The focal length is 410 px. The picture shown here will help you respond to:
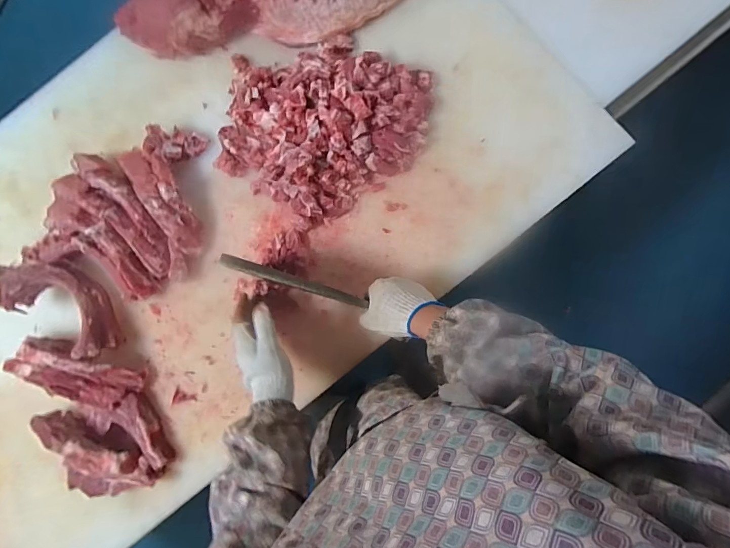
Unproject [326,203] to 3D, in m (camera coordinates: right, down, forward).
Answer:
(-0.067, -0.123, 0.709)

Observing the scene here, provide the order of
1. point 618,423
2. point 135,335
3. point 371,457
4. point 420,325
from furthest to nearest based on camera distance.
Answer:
point 135,335 > point 420,325 > point 371,457 > point 618,423

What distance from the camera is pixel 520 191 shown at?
0.697 meters

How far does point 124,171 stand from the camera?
71.3 cm

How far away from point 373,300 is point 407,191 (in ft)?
0.757

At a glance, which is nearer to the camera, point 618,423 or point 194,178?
point 618,423

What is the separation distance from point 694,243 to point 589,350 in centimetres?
185.7

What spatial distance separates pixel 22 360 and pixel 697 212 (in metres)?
2.354

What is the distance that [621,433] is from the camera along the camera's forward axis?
29.7 cm

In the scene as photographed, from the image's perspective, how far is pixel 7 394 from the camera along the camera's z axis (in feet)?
2.466

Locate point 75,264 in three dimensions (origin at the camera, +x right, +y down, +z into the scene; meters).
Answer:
(-0.536, -0.018, 0.754)

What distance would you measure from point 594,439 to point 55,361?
779 millimetres

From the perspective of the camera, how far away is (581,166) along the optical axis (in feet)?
2.276

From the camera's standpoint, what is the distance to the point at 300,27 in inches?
28.58

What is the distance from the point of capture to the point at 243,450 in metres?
0.526

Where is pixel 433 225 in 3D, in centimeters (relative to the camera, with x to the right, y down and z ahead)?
(12.1, -8.5, 71.8)

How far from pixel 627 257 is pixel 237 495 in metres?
2.014

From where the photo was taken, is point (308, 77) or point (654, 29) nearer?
point (308, 77)

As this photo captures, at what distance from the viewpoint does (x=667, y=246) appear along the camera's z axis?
1848 mm

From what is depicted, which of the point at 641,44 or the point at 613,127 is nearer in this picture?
the point at 613,127

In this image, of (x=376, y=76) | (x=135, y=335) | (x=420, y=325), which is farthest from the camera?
(x=135, y=335)

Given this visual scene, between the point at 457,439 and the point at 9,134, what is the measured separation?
0.984 metres

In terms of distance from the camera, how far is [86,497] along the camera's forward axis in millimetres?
754
